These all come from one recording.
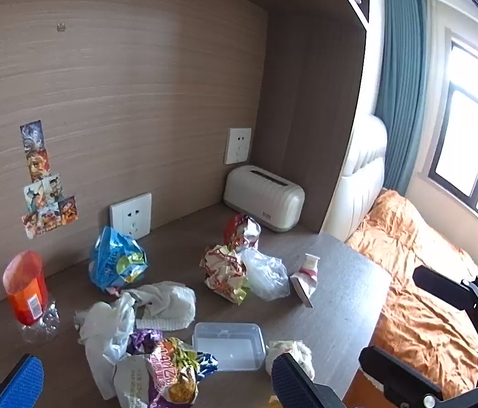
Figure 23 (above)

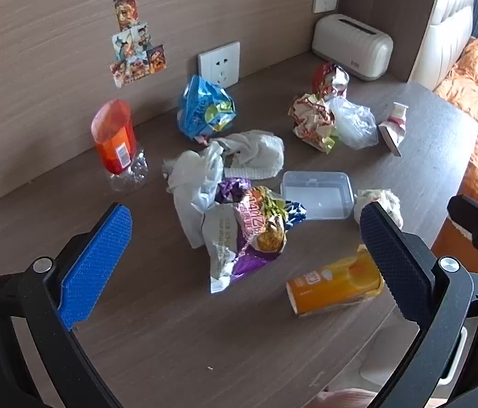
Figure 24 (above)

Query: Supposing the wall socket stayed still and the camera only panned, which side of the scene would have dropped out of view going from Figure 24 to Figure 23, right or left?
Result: left
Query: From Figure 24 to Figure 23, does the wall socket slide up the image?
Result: no
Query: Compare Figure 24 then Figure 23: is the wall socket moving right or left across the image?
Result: left
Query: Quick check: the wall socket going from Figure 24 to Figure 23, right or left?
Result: left
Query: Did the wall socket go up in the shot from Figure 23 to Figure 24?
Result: yes
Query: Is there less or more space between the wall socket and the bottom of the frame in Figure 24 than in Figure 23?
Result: more
